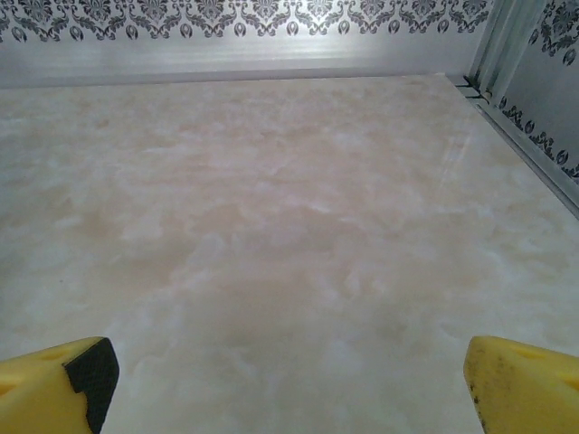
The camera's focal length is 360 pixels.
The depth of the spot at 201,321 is 19.3 cm.
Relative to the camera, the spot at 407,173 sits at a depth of 28.6 cm.
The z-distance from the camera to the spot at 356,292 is 20.7 cm.
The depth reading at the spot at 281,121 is 34.1 cm.
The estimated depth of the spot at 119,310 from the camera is 19.7 cm.
